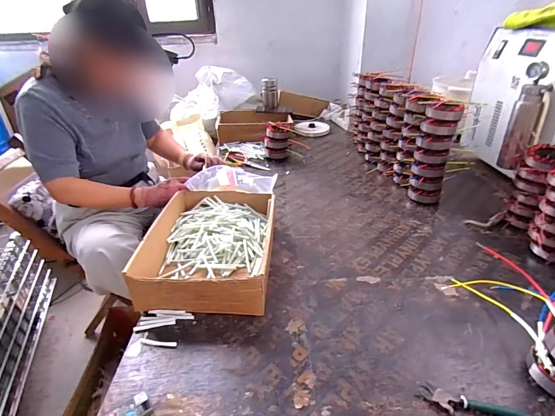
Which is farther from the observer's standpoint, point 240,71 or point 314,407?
point 240,71

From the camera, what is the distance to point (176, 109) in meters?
1.640

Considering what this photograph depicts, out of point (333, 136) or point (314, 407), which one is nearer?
point (314, 407)

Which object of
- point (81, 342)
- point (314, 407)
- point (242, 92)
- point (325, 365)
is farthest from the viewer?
point (242, 92)

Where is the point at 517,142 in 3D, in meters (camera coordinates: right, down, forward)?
(0.612, -0.166, 0.848)

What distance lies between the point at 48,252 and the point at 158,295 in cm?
96.8

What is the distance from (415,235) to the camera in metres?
0.806

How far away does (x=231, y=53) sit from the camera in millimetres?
1938

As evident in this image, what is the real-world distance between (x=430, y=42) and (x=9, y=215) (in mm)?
1731

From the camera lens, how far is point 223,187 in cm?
92.8

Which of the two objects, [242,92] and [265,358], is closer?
[265,358]

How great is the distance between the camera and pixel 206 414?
0.449 metres

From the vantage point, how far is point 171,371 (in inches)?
19.76

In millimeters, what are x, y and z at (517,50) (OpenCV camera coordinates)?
(661, -433, 916)

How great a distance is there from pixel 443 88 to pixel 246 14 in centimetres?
118.6

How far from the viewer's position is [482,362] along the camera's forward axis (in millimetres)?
511

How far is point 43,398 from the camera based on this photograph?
105.6 centimetres

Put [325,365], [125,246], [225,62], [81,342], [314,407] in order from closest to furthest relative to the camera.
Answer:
[314,407], [325,365], [125,246], [81,342], [225,62]

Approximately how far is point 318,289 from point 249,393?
242 mm

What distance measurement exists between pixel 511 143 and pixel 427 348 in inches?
24.63

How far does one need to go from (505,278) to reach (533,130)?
40.9 centimetres

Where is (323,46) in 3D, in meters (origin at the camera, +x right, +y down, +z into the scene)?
(0.273, -0.971, 1.996)

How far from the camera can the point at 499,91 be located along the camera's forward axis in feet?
3.210
